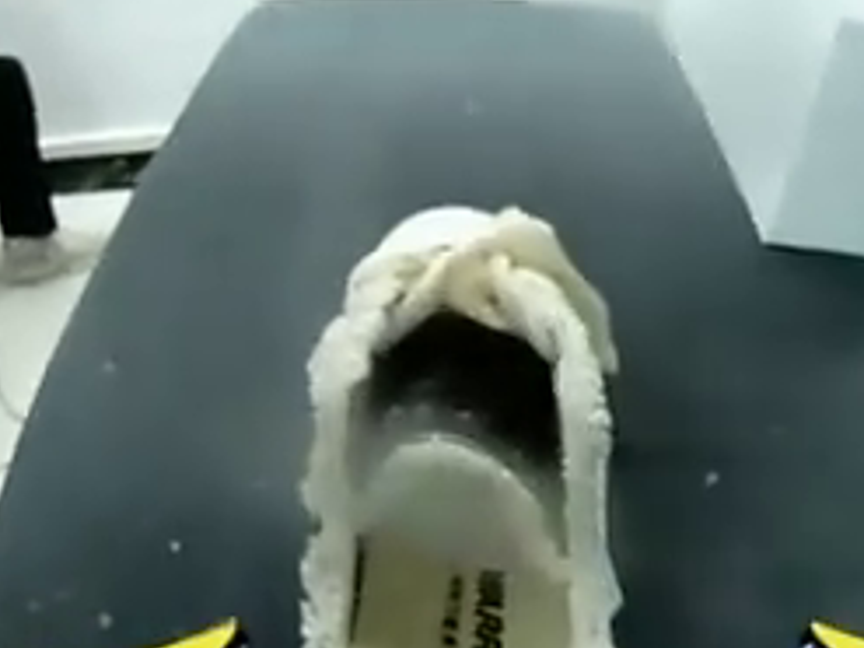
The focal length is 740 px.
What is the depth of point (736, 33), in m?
0.453
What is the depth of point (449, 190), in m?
0.406
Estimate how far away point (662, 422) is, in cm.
30.5
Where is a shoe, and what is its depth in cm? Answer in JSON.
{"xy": [463, 593], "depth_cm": 20.6}
